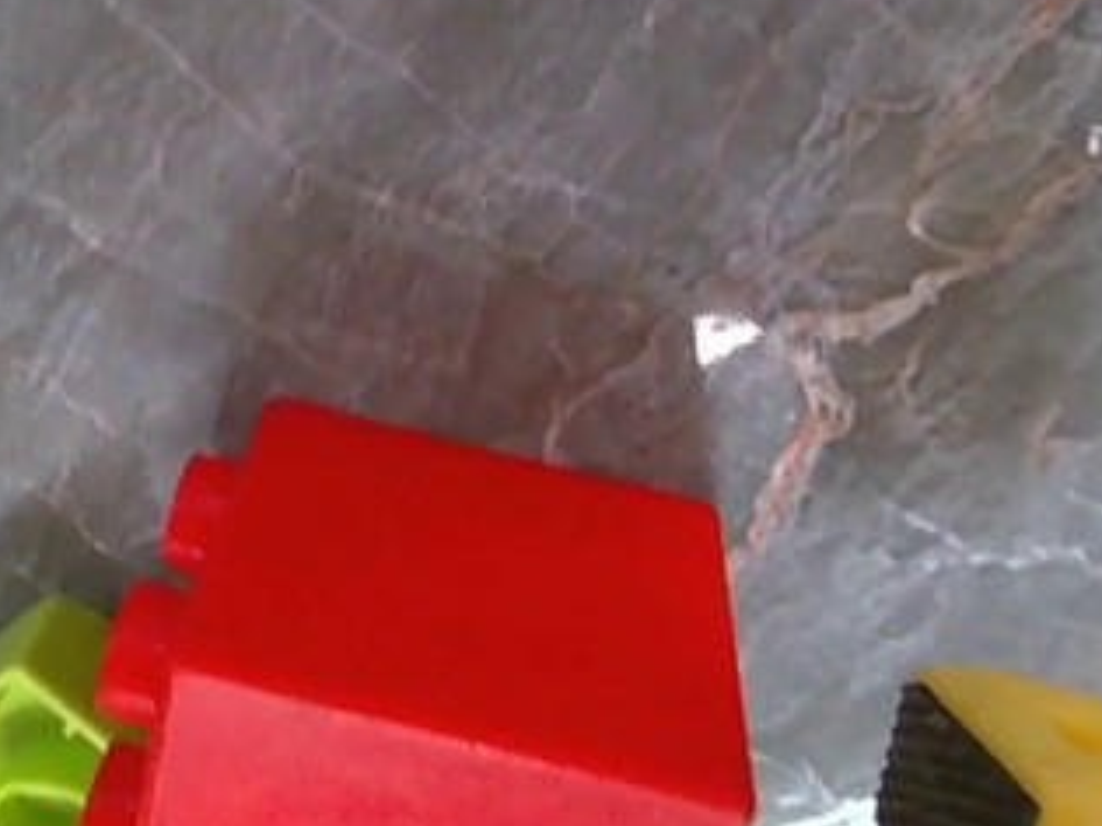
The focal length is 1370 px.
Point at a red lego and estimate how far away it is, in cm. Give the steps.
Location: (432, 810)
Endpoints: (107, 666), (746, 823)
Size in the image = √((746 - 107)² + (823 - 666)²) = 658 px
Physical size ≈ 4.3 cm
Depth = focal length × physical size / size in the image = 1370 × 4.3 / 658 = 9.0 cm
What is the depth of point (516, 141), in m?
0.101
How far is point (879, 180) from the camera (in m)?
0.098
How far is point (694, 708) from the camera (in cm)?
9.0
